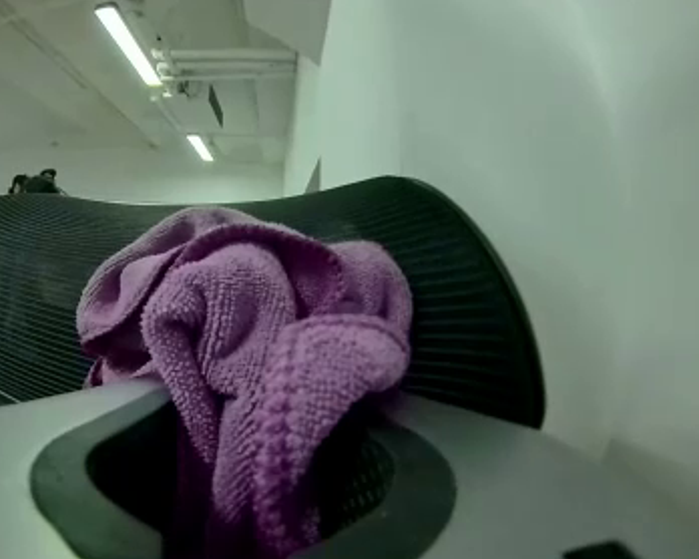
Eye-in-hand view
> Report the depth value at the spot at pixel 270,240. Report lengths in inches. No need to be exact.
About 4 in.
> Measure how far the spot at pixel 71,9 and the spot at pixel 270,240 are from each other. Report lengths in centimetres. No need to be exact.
Somewhere around 354 cm.
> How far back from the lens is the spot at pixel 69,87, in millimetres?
The camera is 2308 mm from the spot at pixel 69,87.
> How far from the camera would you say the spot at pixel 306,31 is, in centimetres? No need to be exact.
48 cm from the camera.
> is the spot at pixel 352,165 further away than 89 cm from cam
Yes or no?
no
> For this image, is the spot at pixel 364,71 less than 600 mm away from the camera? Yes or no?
yes
